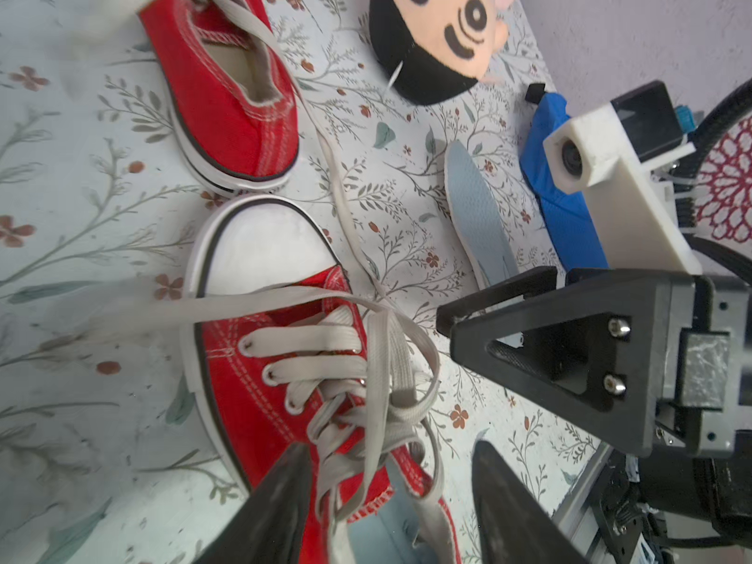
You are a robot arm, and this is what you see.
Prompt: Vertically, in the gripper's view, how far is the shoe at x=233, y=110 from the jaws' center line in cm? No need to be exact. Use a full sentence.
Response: In the tool frame, the shoe at x=233, y=110's up/down displacement from the approach line is 9cm up.

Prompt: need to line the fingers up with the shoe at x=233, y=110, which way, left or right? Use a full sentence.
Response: The side of the gripper that the shoe at x=233, y=110 is on is the left.

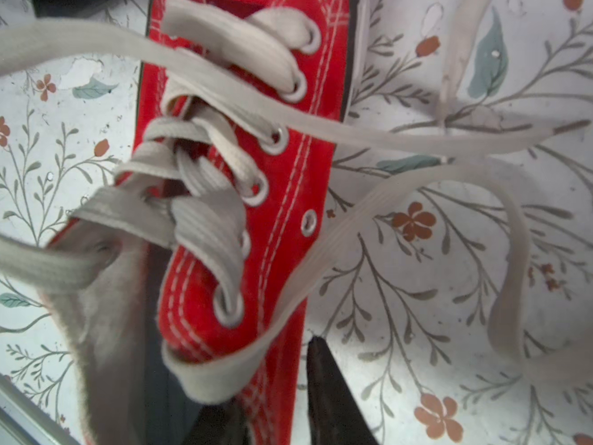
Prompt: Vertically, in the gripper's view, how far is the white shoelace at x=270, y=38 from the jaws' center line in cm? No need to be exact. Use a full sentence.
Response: In the tool frame, the white shoelace at x=270, y=38's up/down displacement from the approach line is 8cm up.

